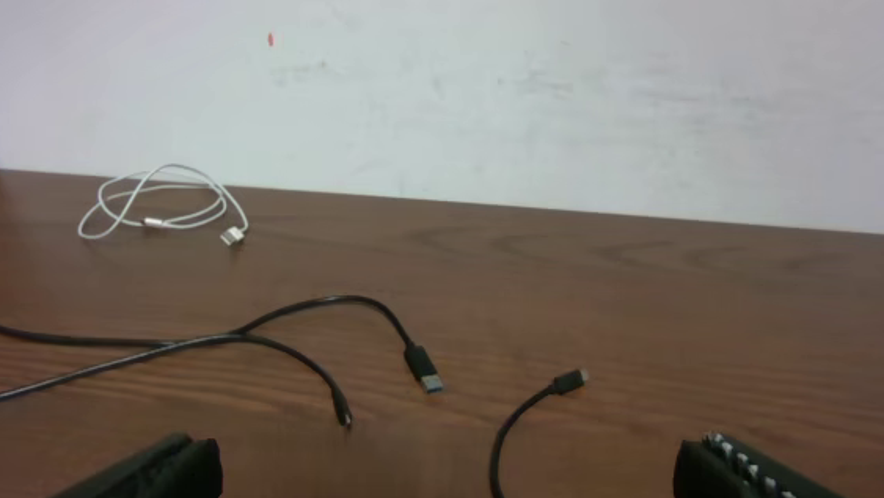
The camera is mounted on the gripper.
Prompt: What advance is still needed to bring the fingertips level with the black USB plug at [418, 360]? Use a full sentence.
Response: The gripper's remaining advance to be level with the black USB plug at [418, 360] is 22.6 cm.

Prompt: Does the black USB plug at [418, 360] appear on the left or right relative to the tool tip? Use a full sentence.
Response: In the photo, the black USB plug at [418, 360] is found to the left of the gripper.

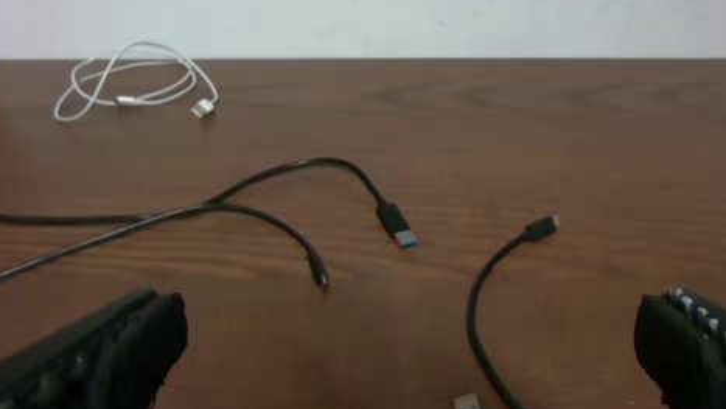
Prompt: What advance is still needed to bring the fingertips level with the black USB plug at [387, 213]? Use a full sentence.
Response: The gripper's remaining advance to be level with the black USB plug at [387, 213] is 23.0 cm.

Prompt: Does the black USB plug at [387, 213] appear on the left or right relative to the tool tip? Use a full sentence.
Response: In the photo, the black USB plug at [387, 213] is found to the left of the gripper.

